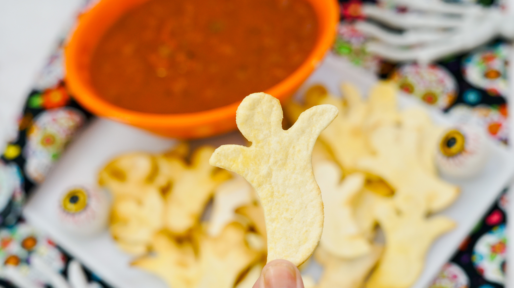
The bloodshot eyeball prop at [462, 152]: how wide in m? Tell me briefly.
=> Width-wise, the bloodshot eyeball prop at [462, 152] comes in at 0.032 m.
